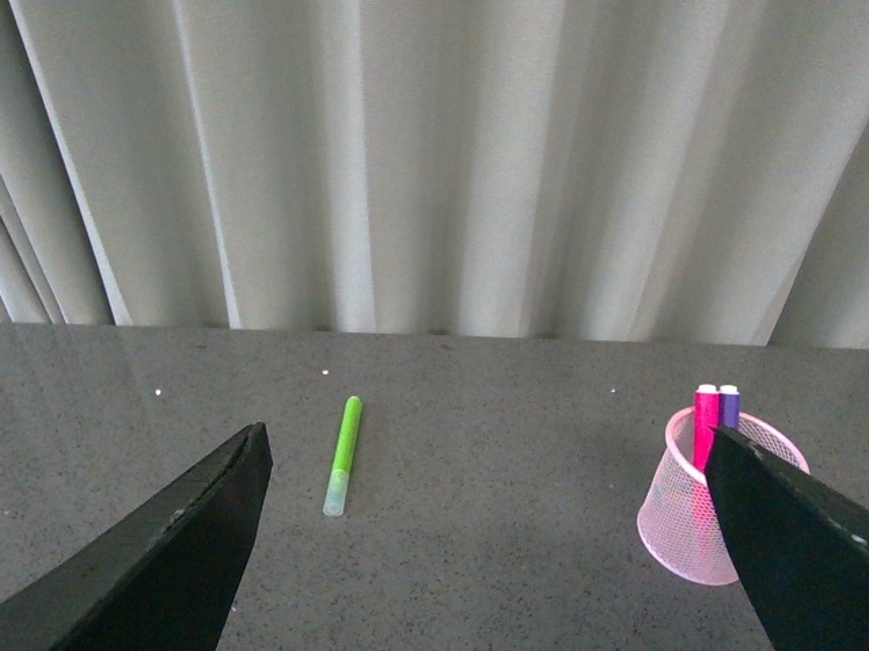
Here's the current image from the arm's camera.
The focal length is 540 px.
1. right shift needed to reach the purple pen at 728,393? Return a boolean.
True
2. Fingertips: closer than 0.2 meters to the green marker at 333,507? Return a boolean.
False
3. What's the approach distance from the fingertips to the purple pen at 728,393? (Unit: meters)
About 0.201 meters
